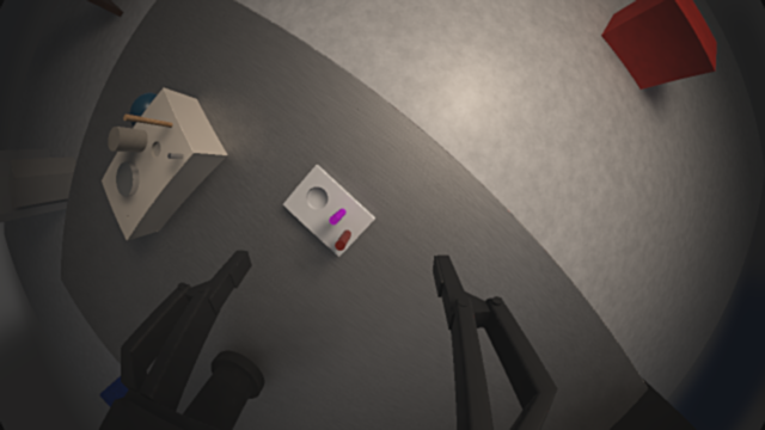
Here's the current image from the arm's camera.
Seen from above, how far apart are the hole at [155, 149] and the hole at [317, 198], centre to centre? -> 7.5 in
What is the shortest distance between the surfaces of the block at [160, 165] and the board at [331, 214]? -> 3.9 in
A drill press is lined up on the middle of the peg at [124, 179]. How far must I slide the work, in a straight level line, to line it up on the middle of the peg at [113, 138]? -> 1.9 in
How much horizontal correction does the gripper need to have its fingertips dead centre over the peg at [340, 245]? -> 0.9 in
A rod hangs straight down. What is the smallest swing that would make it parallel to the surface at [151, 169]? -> 90 degrees
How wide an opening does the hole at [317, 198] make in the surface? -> 1.0 in
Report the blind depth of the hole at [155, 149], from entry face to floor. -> 0.2 in
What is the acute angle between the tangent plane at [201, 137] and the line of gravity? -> 0 degrees
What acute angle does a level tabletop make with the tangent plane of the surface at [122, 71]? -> 0 degrees
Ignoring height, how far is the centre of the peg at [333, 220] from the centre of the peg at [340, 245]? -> 1.0 in
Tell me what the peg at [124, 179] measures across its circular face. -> 1.6 in
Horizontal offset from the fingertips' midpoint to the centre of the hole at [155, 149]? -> 9.5 in
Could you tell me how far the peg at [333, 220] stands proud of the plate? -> 2.0 in
